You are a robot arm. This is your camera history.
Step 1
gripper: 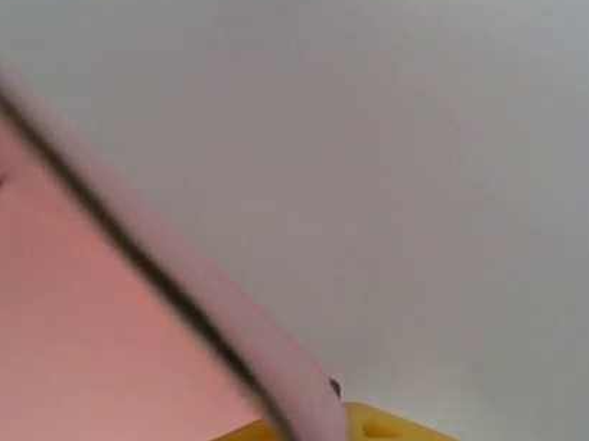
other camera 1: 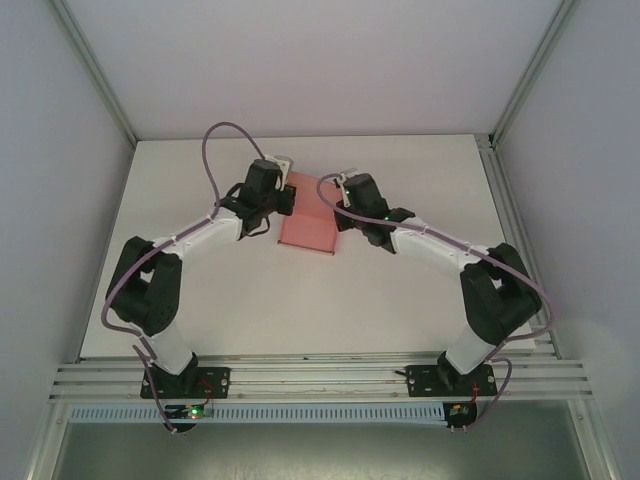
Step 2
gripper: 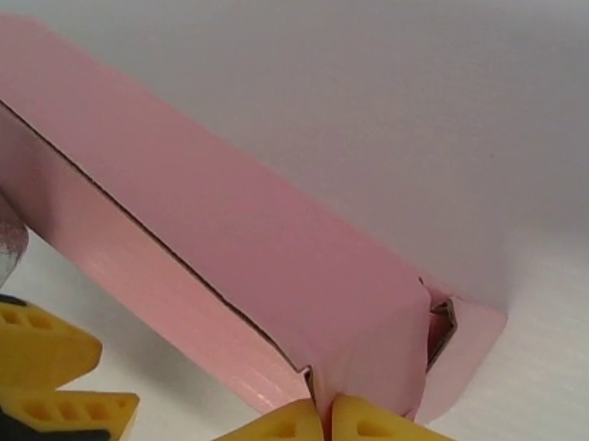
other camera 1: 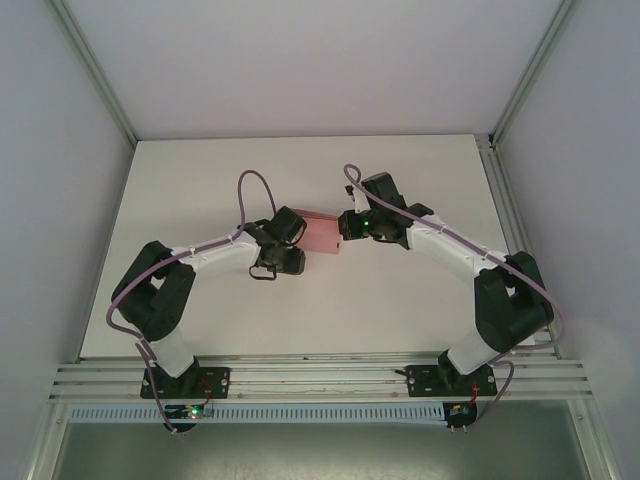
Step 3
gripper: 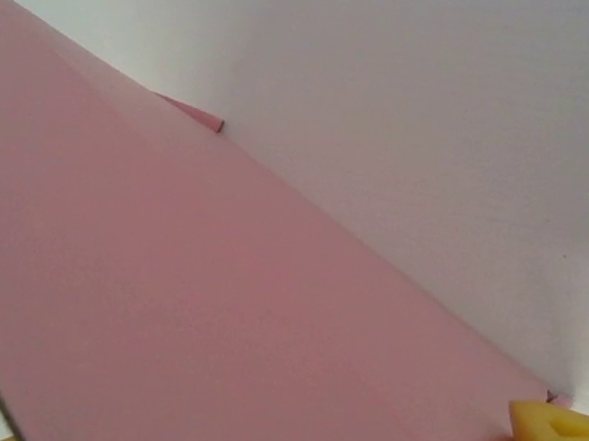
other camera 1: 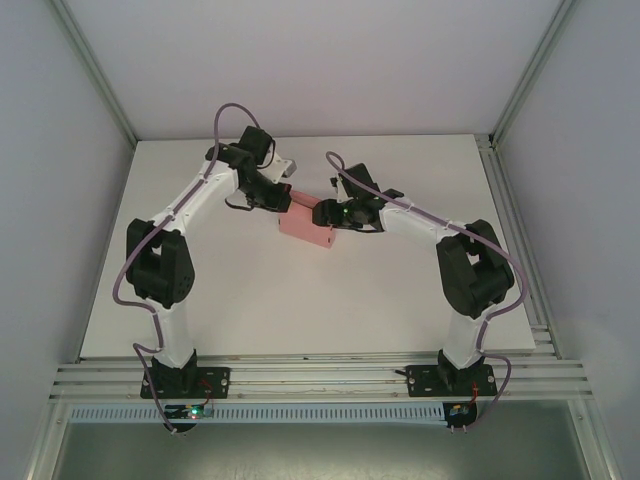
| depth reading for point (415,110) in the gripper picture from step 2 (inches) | 8.6 |
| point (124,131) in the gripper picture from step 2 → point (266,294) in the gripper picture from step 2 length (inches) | 2.2 |
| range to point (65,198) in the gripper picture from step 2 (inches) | 6.2 |
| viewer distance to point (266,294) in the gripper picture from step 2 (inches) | 3.8 |
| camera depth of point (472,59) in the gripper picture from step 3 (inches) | 6.6 |
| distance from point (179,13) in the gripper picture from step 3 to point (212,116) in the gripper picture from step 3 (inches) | 2.0 |
